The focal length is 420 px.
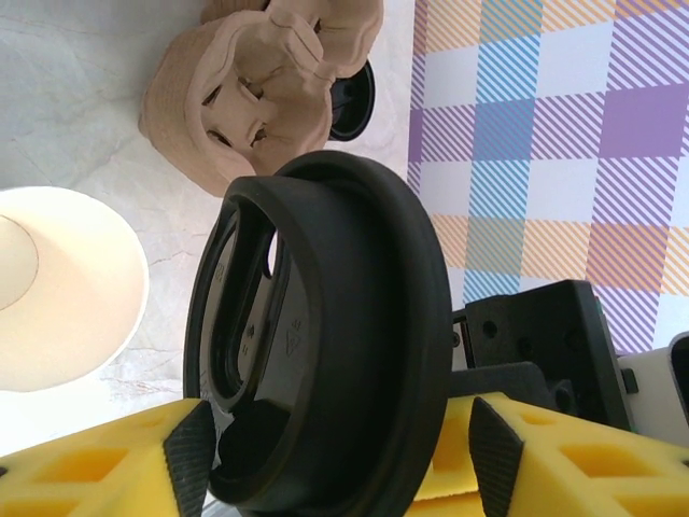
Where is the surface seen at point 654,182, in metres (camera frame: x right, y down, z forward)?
(0.412, -0.101, 0.545)

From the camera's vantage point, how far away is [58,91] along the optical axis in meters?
0.264

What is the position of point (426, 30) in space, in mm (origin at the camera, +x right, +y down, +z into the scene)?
(146, -378, 692)

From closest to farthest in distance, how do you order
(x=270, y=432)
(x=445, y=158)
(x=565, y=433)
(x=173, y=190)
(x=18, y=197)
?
1. (x=565, y=433)
2. (x=270, y=432)
3. (x=18, y=197)
4. (x=173, y=190)
5. (x=445, y=158)

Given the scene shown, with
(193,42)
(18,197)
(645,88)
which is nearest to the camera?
(18,197)

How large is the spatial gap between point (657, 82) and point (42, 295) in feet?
2.272

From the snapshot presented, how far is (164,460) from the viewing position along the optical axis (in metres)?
0.068

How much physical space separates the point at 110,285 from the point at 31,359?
0.047m

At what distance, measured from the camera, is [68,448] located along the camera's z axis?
6.8cm

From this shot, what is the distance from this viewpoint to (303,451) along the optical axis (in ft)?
0.246

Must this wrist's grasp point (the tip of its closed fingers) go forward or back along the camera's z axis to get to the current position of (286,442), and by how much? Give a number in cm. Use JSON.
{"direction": "back", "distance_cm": 1.8}

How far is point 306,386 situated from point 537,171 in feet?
2.119

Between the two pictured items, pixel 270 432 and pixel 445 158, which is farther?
pixel 445 158

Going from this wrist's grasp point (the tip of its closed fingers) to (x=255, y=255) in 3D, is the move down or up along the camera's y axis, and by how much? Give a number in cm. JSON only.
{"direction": "up", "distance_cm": 3.6}

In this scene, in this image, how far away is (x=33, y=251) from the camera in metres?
0.261

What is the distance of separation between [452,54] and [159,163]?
53.7 centimetres

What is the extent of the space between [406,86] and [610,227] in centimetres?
35.1

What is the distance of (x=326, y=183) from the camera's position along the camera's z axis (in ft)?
0.323

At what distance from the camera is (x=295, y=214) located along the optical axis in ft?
0.264

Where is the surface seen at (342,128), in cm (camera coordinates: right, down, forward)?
(0.5, -13.6, 43.8)

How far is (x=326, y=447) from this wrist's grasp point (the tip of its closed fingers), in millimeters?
17

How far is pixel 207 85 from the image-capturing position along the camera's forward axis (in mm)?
245

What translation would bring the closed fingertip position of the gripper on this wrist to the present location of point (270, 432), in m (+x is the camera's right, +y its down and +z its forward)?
(-0.016, 0.003, 0.002)

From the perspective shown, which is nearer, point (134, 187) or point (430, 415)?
point (430, 415)

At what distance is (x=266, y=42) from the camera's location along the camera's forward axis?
0.278 m

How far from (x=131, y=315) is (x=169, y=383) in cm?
16.7

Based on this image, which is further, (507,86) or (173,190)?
(507,86)
